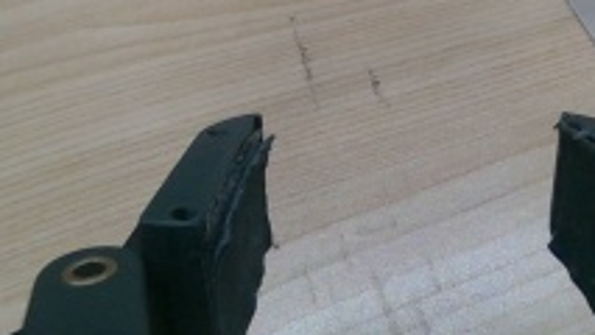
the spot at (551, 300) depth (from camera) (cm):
16.9
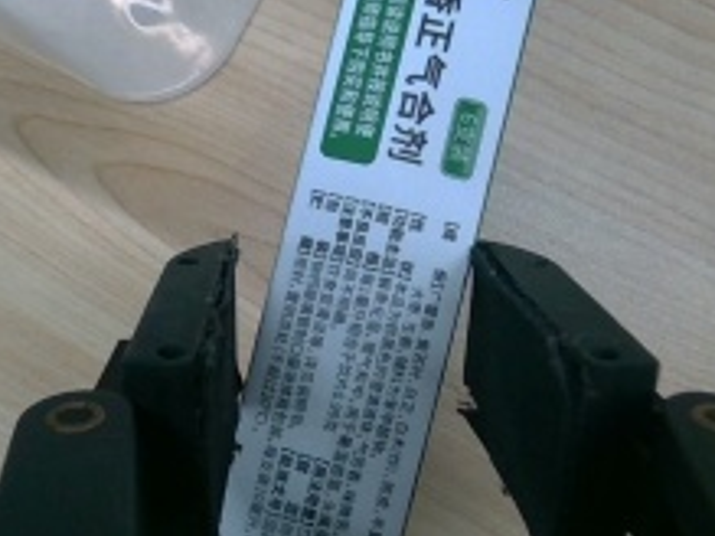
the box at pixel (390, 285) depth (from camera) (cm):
10.4
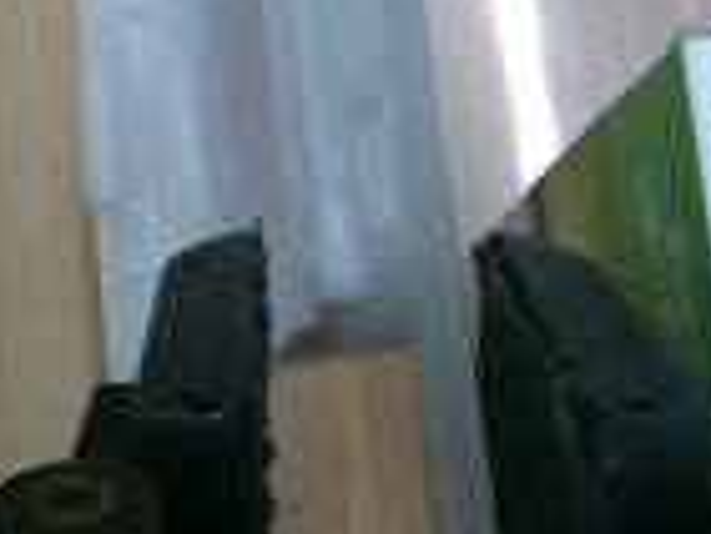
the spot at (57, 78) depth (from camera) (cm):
19.2
